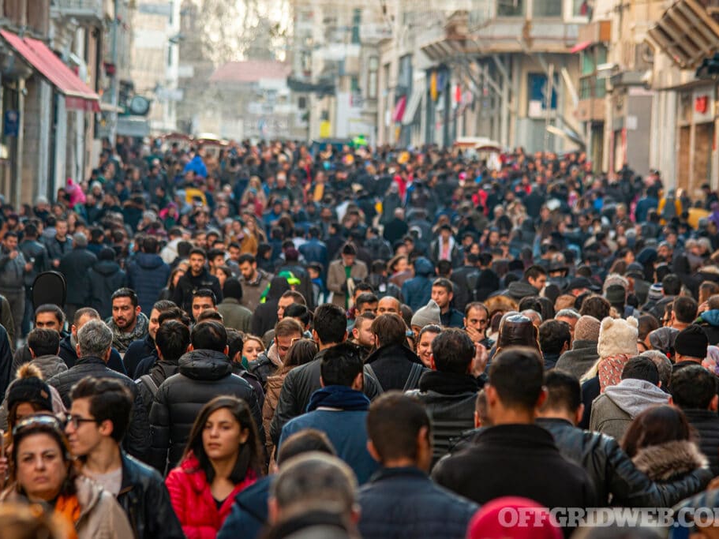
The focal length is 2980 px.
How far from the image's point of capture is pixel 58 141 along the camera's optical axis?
74563mm

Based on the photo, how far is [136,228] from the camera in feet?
164

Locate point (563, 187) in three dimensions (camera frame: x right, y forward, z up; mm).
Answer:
(4333, 63185, 1740)

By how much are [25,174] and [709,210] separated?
16751mm

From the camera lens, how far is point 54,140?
74006 mm

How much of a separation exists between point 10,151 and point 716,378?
49.2 m

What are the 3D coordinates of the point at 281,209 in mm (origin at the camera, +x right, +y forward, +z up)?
(-1347, 51392, 1034)

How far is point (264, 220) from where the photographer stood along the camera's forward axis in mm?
52754

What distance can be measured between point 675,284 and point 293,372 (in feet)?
40.8

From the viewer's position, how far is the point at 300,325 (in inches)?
763

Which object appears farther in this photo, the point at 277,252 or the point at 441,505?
the point at 277,252

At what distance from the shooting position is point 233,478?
11.6m

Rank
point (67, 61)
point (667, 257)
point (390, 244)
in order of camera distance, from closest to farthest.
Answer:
1. point (667, 257)
2. point (390, 244)
3. point (67, 61)

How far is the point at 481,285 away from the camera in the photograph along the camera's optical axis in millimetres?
33077

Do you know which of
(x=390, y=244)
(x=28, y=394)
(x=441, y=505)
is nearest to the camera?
(x=441, y=505)

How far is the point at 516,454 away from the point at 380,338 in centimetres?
716

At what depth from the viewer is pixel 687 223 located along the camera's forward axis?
5078 cm

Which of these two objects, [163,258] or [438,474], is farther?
[163,258]

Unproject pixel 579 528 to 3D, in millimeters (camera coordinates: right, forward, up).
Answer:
(684, 9260, -804)

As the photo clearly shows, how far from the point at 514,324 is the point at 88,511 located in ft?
24.1

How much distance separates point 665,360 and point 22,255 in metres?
17.9

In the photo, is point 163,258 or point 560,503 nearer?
point 560,503

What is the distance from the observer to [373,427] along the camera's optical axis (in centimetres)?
949
